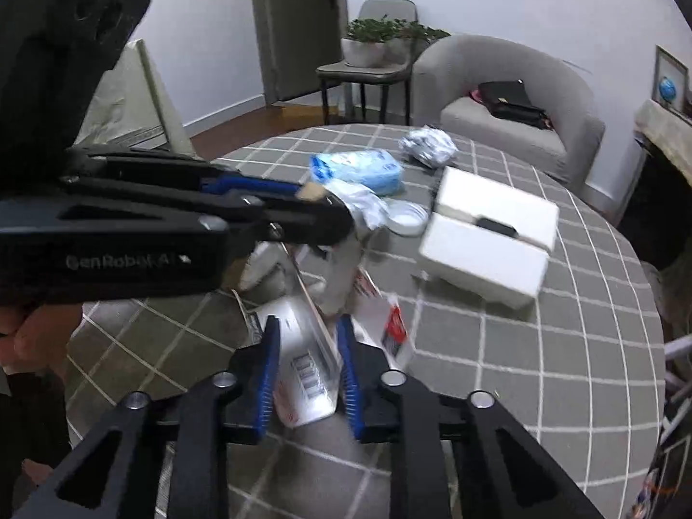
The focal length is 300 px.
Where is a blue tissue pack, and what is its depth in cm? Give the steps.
Pixel: (374, 169)
Endpoints: (311, 172), (401, 172)
Apparent size = 401 - 311 = 90 px
Real size ≈ 7.7 cm
Depth = focal length · real size / apparent size = 300 · 7.7 / 90 = 25.7 cm
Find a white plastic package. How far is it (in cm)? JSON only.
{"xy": [430, 145], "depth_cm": 25.0}
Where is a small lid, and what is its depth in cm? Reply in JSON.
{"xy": [406, 219], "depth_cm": 21.0}
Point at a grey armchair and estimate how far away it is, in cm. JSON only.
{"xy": [457, 62], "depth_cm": 91.3}
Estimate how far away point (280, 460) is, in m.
0.105
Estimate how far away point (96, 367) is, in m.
0.139
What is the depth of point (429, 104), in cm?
89.1
